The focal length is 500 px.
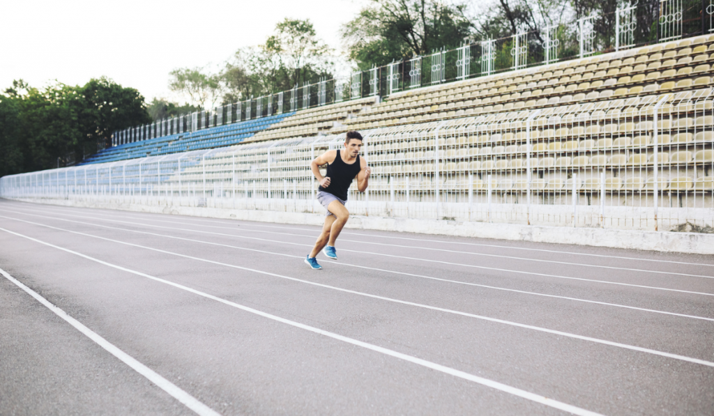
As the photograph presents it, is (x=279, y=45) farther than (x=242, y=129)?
Yes

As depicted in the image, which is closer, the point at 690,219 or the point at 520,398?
the point at 520,398

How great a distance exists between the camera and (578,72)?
18.3 meters

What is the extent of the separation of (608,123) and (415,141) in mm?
5484

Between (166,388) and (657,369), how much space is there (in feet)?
10.5

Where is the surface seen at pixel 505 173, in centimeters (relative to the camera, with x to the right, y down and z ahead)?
(406, -96, 1370)

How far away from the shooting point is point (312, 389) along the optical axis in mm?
3055

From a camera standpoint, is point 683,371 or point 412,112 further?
point 412,112

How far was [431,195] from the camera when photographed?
1415 cm

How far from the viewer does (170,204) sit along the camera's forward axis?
2484cm

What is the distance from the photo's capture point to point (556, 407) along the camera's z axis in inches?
109

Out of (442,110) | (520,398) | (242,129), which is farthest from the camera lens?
(242,129)

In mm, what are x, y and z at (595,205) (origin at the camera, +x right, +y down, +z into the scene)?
(5169, -45, 10812)

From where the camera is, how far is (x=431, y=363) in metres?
3.47

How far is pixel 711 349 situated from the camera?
148 inches

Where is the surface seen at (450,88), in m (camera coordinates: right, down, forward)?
(4.30, -5.47, 22.92)

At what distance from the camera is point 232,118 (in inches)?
1679

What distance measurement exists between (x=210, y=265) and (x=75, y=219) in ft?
50.1

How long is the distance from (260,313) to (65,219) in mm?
18950

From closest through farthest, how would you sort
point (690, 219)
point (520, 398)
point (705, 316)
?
point (520, 398) < point (705, 316) < point (690, 219)

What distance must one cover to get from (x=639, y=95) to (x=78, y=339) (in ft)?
50.7

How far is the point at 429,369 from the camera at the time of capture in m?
3.36

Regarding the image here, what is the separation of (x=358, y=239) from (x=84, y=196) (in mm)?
28545
